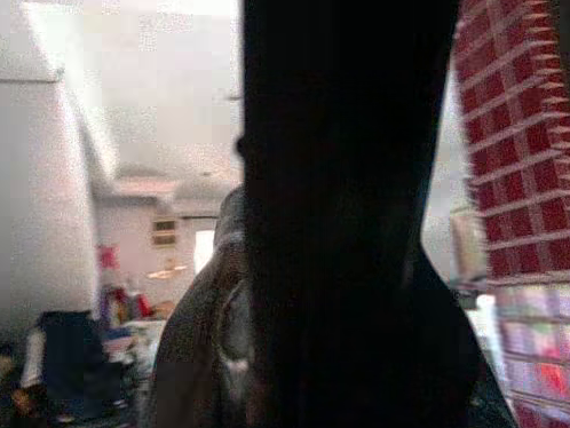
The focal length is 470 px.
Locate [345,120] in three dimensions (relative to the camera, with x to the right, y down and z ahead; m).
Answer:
(0.006, -0.010, 0.050)

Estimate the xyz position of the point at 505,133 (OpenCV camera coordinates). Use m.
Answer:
(0.314, -0.116, 0.666)

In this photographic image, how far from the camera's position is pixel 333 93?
0.049 meters

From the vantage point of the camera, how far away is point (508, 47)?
65.7 cm

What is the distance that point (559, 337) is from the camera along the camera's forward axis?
59.3cm

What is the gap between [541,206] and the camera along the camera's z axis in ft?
2.014

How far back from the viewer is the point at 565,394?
0.579m

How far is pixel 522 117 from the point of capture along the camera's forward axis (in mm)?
638

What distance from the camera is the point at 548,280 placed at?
1.988 feet

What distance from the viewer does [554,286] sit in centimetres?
59.7

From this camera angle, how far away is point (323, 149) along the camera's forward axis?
0.051 m
